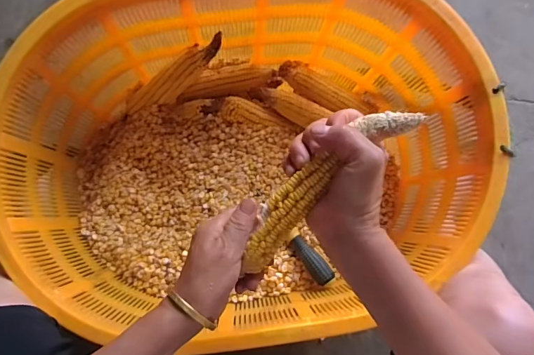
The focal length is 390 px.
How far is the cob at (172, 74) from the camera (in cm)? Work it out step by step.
Endpoints: (126, 114), (222, 34)
Real span ≈ 20.2 cm
Span in the image = √((222 − 126)² + (114 − 34)²) = 125 px
Distance from the camera = focal length × real span ÷ span in the image = 390 × 20.2 ÷ 125 = 63.0 cm
